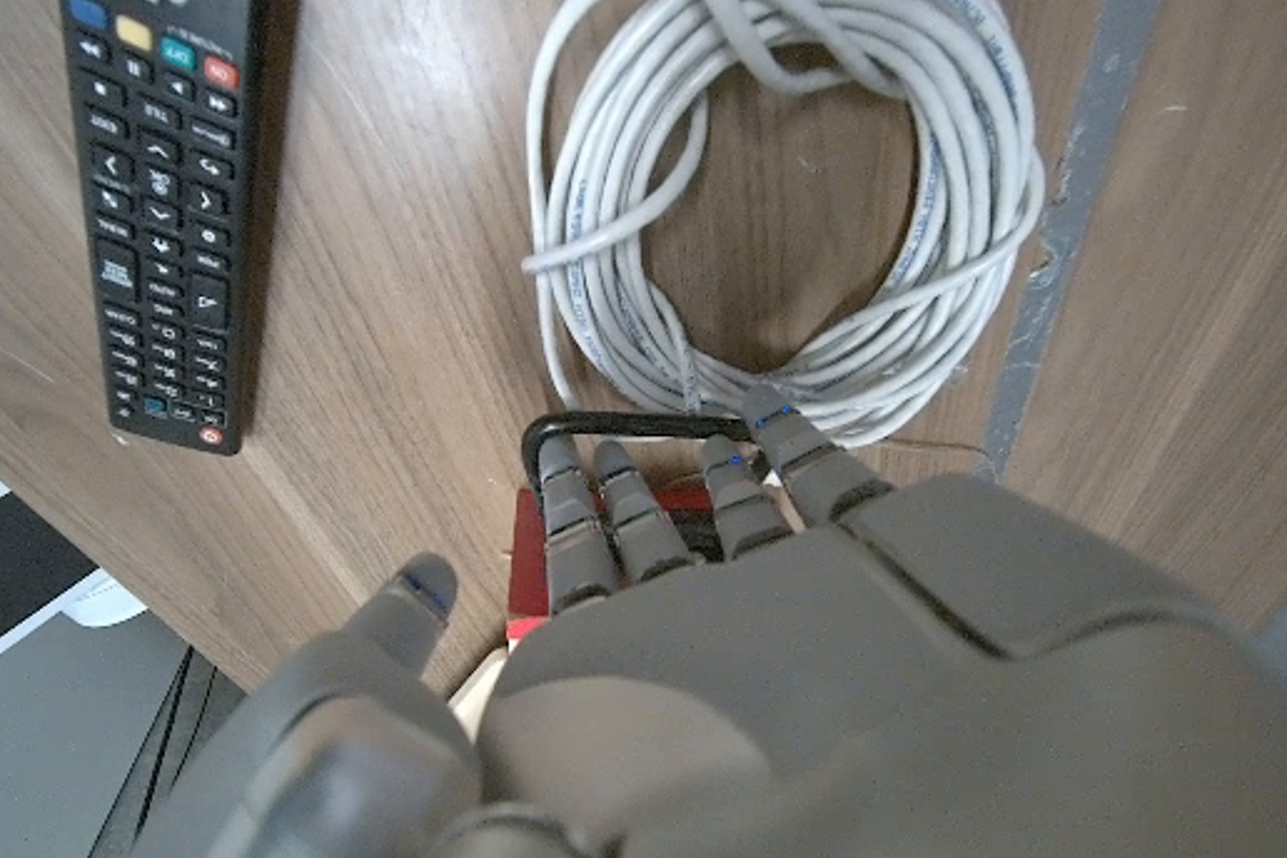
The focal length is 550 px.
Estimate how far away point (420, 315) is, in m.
0.22
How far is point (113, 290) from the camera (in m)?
0.19
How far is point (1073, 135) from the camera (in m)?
0.21
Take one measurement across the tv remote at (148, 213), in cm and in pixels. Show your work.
True span ~ 4.8 cm
Endpoints: (86, 213), (248, 213)
Span in the image = 248 - 86 = 162 px
